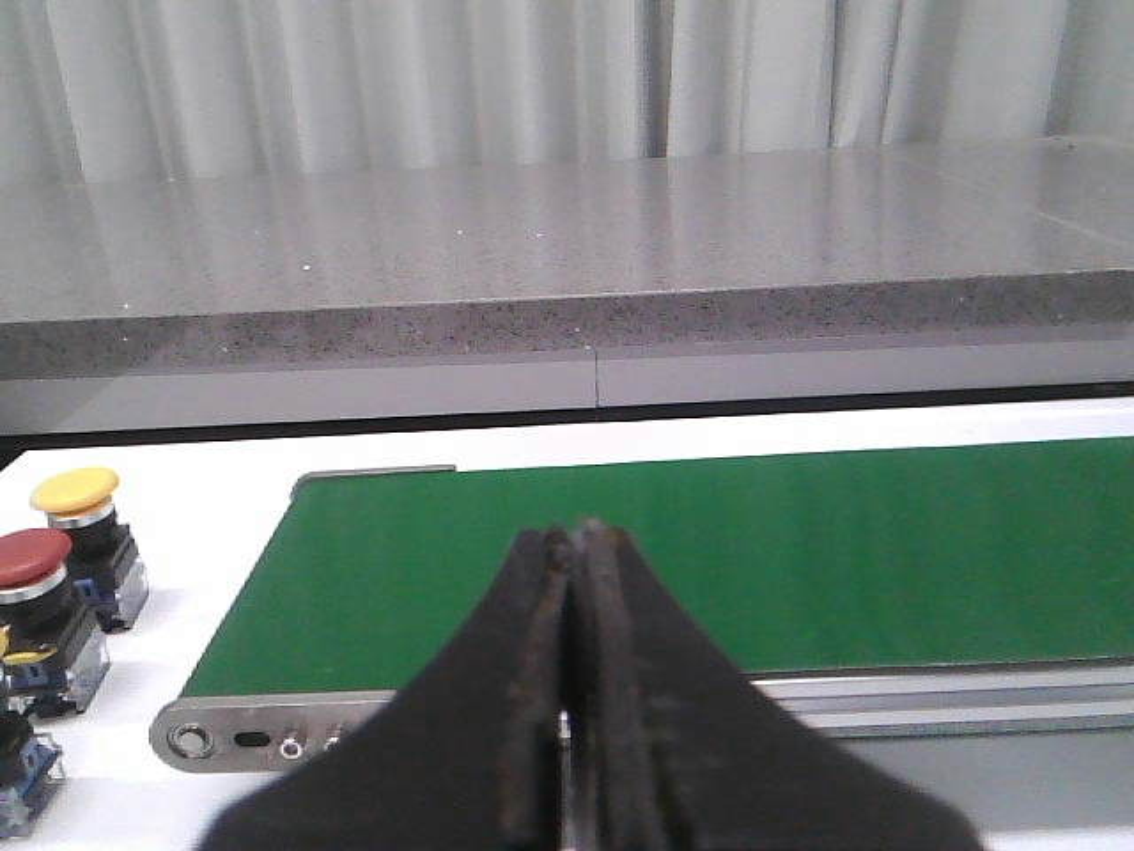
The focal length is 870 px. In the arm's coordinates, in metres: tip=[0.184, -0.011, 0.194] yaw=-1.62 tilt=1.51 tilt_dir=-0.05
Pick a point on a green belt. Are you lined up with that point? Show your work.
Green belt: at (709, 548)
Going straight down, the gripper lands: below the picture
Gap right in the picture ≈ 0.059 m
Gap up in the picture ≈ 0.202 m
Picture right, in the arm's axes = (cos(yaw), sin(yaw)) = (cos(-1.62), sin(-1.62)) = (-0.049, -0.999)
Picture up, in the arm's axes = (-sin(yaw), cos(yaw)) = (0.999, -0.049)
Move = gap right × picture right + gap up × picture up = 0.059 × (-0.049, -0.999) + 0.202 × (0.999, -0.049) = (0.199, -0.069) m
New position = tip + move = (0.184, -0.011) + (0.199, -0.069) = (0.383, -0.080) m
Distance to move = √(0.199² + (-0.069)²) = 0.211 m
Lined up (within 0.02 m)? 0.211 ≥ 0.02, so no
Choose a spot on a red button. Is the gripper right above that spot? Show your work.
Red button: at (31, 561)
Going straight down, the gripper lands: below the picture
Gap right in the picture ≈ -0.215 m
Gap up in the picture ≈ 0.208 m
Picture right, in the arm's axes = (cos(yaw), sin(yaw)) = (cos(-1.62), sin(-1.62)) = (-0.049, -0.999)
Picture up, in the arm's axes = (-sin(yaw), cos(yaw)) = (0.999, -0.049)
Move = gap right × picture right + gap up × picture up = -0.215 × (-0.049, -0.999) + 0.208 × (0.999, -0.049) = (0.218, 0.205) m
New position = tip + move = (0.184, -0.011) + (0.218, 0.205) = (0.402, 0.194) m
Distance to move = √(0.218² + 0.205²) = 0.299 m
Lined up (within 0.02 m)? 0.299 ≥ 0.02, so no
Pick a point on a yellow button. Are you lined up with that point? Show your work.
Yellow button: at (77, 493)
Going straight down, the gripper lands: below the picture
Gap right in the picture ≈ -0.225 m
Gap up in the picture ≈ 0.265 m
Picture right, in the arm's axes = (cos(yaw), sin(yaw)) = (cos(-1.62), sin(-1.62)) = (-0.049, -0.999)
Picture up, in the arm's axes = (-sin(yaw), cos(yaw)) = (0.999, -0.049)
Move = gap right × picture right + gap up × picture up = -0.225 × (-0.049, -0.999) + 0.265 × (0.999, -0.049) = (0.276, 0.212) m
New position = tip + move = (0.184, -0.011) + (0.276, 0.212) = (0.460, 0.201) m
Distance to move = √(0.276² + 0.212²) = 0.348 m
Lined up (within 0.02 m)? 0.348 ≥ 0.02, so no
